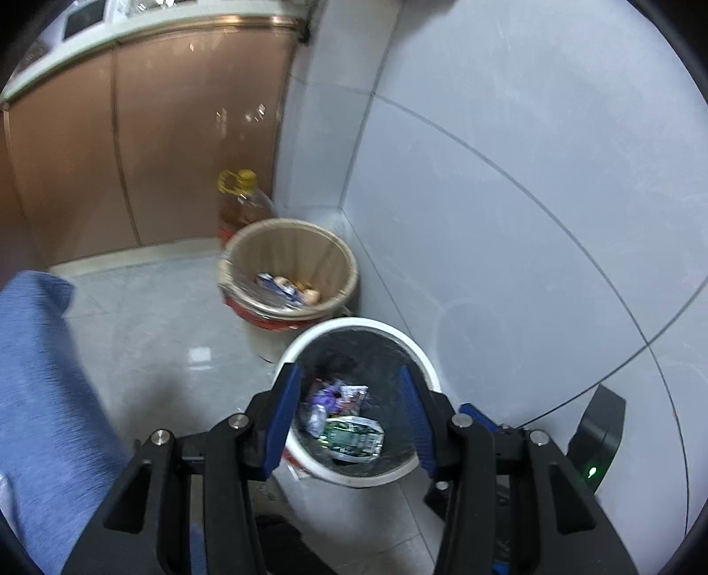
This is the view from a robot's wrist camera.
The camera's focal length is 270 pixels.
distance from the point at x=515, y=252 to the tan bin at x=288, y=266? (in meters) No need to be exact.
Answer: 0.56 metres
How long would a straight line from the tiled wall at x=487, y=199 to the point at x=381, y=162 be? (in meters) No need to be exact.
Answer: 0.26 metres
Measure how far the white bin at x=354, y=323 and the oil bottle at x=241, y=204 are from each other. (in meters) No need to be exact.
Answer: 0.44 metres
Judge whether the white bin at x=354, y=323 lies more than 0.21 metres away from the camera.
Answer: yep
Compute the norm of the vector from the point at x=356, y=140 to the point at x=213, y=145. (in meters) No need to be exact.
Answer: 0.37 metres
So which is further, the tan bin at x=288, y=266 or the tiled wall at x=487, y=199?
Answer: the tan bin
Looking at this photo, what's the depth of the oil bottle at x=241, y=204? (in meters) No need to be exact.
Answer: 0.62 metres
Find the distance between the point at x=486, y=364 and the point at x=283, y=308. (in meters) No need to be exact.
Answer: 0.33 metres
